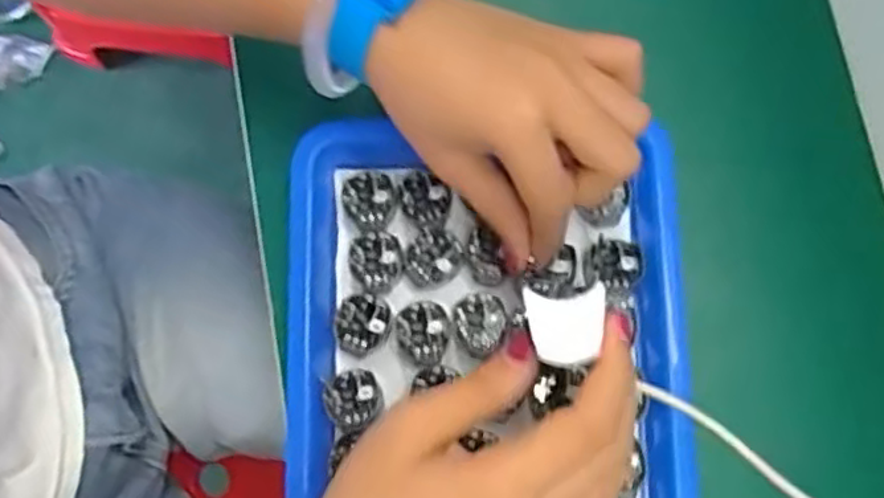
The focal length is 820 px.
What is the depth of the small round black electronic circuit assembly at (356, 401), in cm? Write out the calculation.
Endpoints: (352, 369), (352, 432)
True size ~ 2.8 cm
Apparent size = 432 - 369 = 63 px
Depth = focal length * true size / apparent size = 820 * 2.8 / 63 = 36.4 cm
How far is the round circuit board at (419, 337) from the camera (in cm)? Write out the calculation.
Endpoints: (422, 300), (422, 366)
True size ~ 3.0 cm
Apparent size = 366 - 300 = 66 px
Depth = focal length * true size / apparent size = 820 * 3.0 / 66 = 37.3 cm
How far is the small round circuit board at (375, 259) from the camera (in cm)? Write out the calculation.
Endpoints: (375, 231), (375, 294)
True size ~ 2.9 cm
Apparent size = 294 - 231 = 63 px
Depth = focal length * true size / apparent size = 820 * 2.9 / 63 = 37.7 cm
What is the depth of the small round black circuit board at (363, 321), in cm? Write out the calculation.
Endpoints: (363, 293), (363, 357)
True size ~ 2.9 cm
Apparent size = 357 - 293 = 64 px
Depth = focal length * true size / apparent size = 820 * 2.9 / 64 = 37.2 cm
